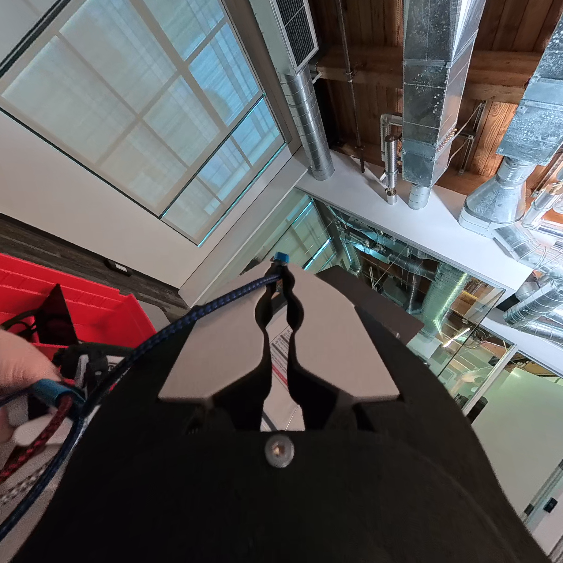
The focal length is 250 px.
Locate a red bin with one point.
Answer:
[68, 300]

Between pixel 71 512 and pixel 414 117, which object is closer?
pixel 71 512

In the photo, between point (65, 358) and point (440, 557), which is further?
point (65, 358)

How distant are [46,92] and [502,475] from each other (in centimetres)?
604.6

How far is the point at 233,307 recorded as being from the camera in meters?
0.096

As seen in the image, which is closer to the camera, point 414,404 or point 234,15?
point 414,404

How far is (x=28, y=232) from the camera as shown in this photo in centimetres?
221.3

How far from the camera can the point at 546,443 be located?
2.910m

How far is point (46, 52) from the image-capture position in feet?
6.010

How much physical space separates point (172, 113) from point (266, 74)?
4.006ft

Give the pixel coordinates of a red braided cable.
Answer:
(36, 440)

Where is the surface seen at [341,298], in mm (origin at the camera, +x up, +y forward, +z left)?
(-7, 100, -24)

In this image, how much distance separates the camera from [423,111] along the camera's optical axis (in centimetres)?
181.6

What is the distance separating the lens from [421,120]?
6.175 feet

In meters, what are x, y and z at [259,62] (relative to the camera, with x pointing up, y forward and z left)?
(2.474, 2.763, 0.248)

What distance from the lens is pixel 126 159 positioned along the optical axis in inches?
99.28

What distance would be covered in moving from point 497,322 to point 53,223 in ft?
17.190

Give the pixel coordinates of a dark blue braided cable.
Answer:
(186, 316)

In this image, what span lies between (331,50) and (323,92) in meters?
0.540

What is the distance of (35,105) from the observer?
1.928m
